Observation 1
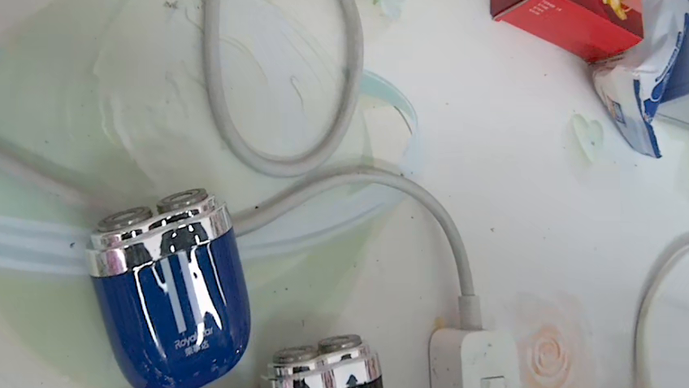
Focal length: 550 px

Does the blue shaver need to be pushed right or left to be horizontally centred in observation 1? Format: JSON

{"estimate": "right"}

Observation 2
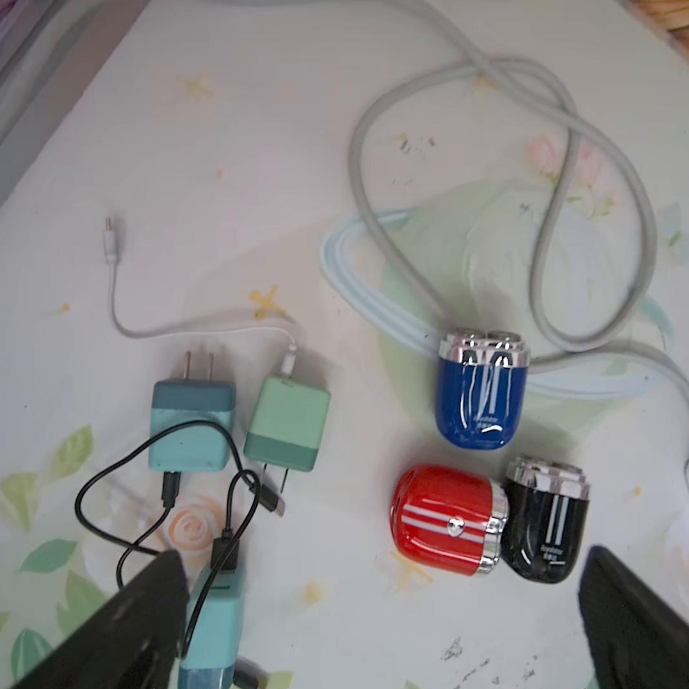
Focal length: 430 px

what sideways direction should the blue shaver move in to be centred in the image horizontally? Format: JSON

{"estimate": "left"}

